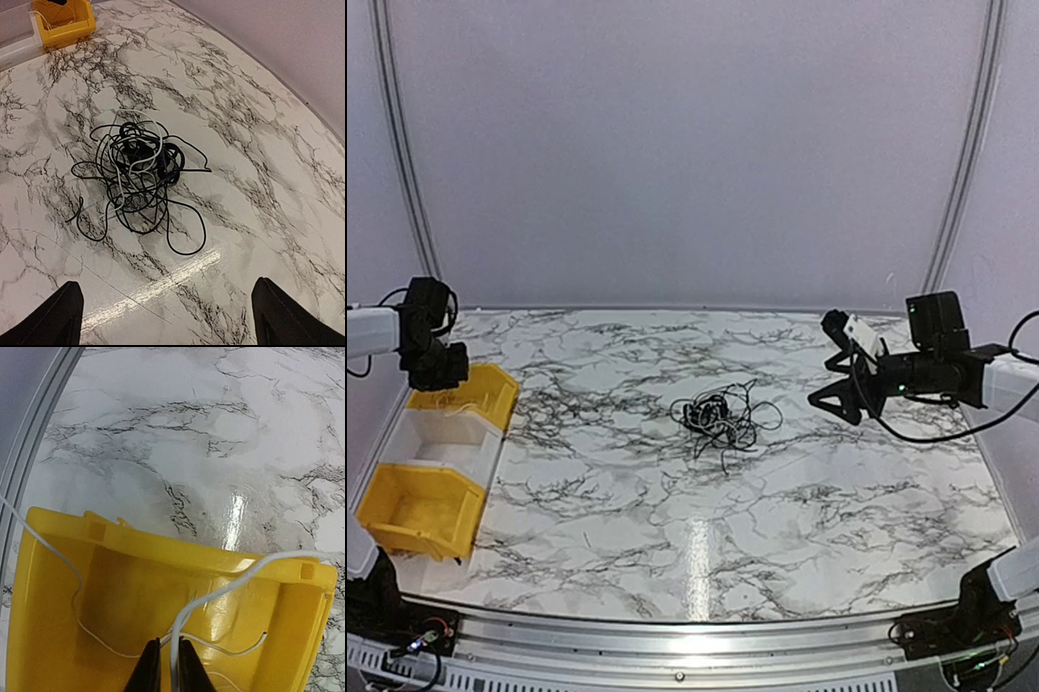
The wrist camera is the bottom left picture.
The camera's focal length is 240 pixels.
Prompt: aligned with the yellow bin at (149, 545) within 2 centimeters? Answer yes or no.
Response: No

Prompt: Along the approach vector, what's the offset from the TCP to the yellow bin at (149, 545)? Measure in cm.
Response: About 1.8 centimeters.

